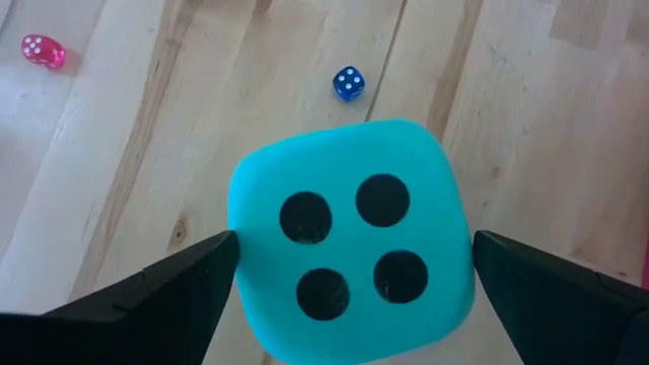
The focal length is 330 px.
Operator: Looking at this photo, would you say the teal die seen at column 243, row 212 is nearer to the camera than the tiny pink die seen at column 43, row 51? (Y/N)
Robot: Y
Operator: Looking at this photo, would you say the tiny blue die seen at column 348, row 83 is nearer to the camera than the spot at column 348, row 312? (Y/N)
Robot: N
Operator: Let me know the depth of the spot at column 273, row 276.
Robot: 10.7 centimeters
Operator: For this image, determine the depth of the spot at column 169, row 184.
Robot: 18.9 centimeters
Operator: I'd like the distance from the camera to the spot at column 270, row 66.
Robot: 19.4 centimeters
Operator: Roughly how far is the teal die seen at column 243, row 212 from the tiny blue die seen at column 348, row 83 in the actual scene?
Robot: 10.3 centimeters
